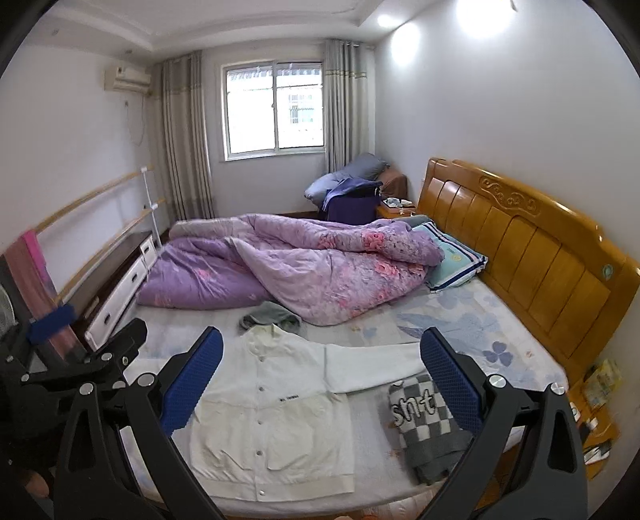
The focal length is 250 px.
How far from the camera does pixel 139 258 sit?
186.0 cm

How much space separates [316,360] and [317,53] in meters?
3.318

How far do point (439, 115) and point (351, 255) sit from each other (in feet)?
4.668

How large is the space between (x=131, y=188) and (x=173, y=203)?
826 mm

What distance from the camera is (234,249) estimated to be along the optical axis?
4.072 feet

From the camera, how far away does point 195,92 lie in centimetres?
220.6

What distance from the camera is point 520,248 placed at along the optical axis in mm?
883

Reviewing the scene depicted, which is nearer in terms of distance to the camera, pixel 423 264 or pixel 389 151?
pixel 423 264

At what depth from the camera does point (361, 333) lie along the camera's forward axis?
0.936 metres

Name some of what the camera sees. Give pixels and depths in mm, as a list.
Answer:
- folded grey-and-white checkered garment (428, 424): 525 mm

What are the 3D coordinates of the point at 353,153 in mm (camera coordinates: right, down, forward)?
(438, -1430, 3026)

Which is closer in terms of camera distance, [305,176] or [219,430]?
[219,430]

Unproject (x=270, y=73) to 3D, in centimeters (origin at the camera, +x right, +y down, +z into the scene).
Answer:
(-63.7, -243.1, 245.5)

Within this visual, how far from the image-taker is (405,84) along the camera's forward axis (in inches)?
74.41

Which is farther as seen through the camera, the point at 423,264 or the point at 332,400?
the point at 423,264

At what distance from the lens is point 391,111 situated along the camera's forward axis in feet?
7.677

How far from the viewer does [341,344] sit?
0.890m

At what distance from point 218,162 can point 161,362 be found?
283.8cm
